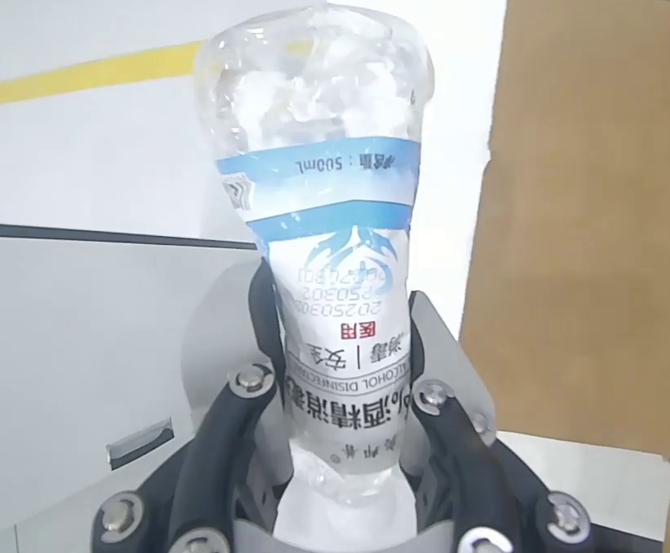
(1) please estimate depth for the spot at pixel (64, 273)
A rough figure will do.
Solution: 54 centimetres
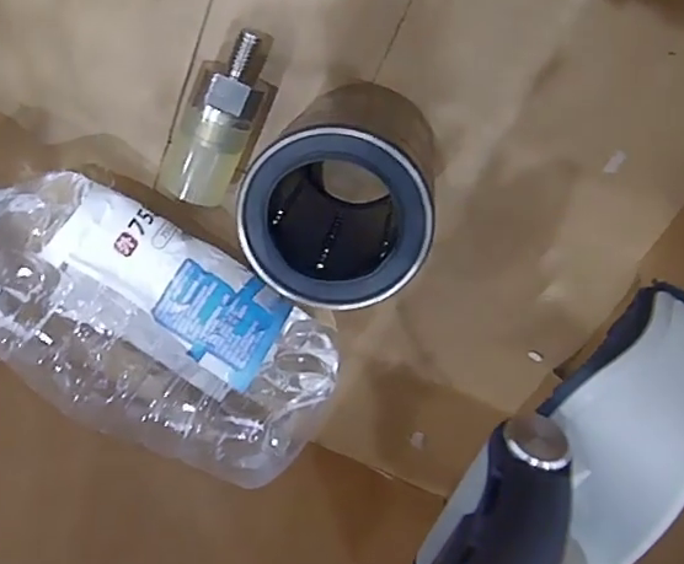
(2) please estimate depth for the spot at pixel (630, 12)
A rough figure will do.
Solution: 20 centimetres
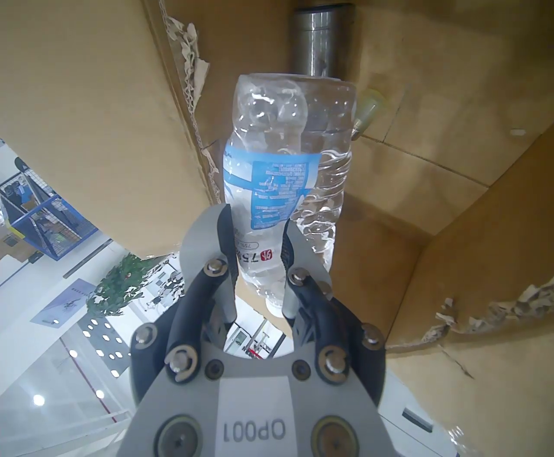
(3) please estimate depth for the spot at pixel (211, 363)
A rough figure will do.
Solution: 6 centimetres
